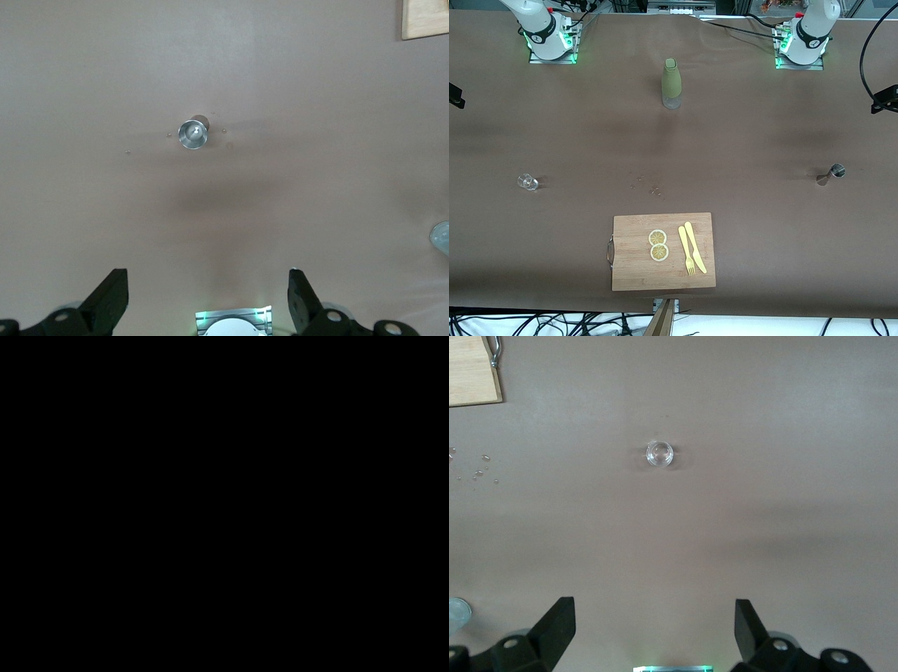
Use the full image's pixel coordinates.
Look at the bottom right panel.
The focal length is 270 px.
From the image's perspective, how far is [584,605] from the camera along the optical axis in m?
0.630

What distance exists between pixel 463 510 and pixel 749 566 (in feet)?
2.074

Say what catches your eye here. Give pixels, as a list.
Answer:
- small clear glass (660, 453)

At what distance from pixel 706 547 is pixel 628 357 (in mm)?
412

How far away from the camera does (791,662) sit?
0.095 m

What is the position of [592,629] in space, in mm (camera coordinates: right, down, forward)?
(-192, 299, 644)

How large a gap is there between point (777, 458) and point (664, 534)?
28.2cm

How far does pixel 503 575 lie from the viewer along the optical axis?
0.614 metres

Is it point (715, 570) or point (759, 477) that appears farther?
point (715, 570)

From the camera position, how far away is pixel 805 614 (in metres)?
0.633

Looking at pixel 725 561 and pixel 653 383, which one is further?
pixel 725 561

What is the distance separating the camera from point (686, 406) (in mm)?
532

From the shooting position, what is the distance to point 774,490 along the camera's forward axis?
568mm

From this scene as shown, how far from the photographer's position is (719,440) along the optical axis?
0.546m

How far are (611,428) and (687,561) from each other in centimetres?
32.2

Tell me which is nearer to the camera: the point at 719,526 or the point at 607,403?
the point at 607,403

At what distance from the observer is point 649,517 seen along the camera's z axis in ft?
1.911

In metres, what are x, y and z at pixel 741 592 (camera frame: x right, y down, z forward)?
(0.156, 0.203, 0.621)
